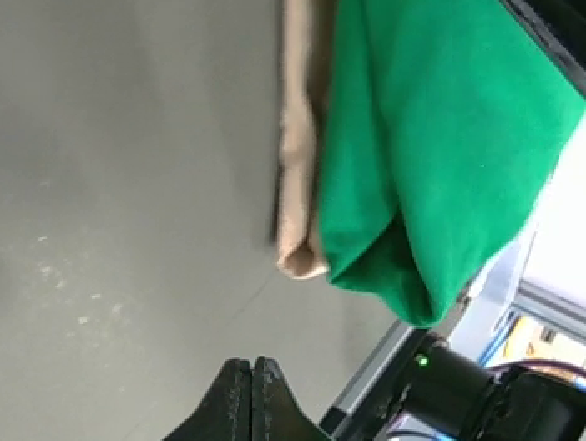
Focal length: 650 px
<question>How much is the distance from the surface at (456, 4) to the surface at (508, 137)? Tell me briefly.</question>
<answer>Around 4.4 centimetres, point to point.</answer>
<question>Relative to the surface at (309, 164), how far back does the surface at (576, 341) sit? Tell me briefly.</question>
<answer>Just about 57.8 centimetres.</answer>
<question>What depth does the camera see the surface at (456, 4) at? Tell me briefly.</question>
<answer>Roughly 18.1 centimetres.</answer>
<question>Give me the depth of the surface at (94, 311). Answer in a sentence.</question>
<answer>It's 18.6 centimetres away.</answer>
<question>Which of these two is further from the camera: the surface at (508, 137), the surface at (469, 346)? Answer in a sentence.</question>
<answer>My answer is the surface at (469, 346).</answer>
